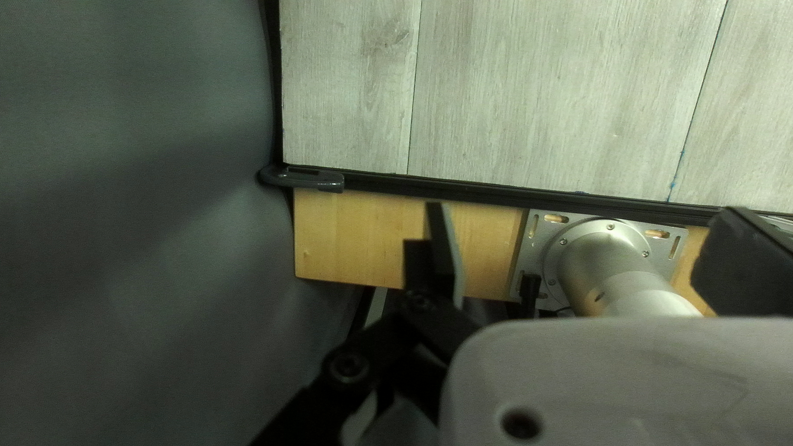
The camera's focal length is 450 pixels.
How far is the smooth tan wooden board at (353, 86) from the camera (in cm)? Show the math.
Real size ≈ 15.4 cm
Endpoints: (282, 86), (413, 86)
Size in pixels = 413 − 282 = 131 px
Depth = focal length × real size ÷ size in pixels = 450 × 15.4 ÷ 131 = 52.9 cm
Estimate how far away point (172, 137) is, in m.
0.362
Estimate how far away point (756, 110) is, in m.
0.475
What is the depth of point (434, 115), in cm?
51.6
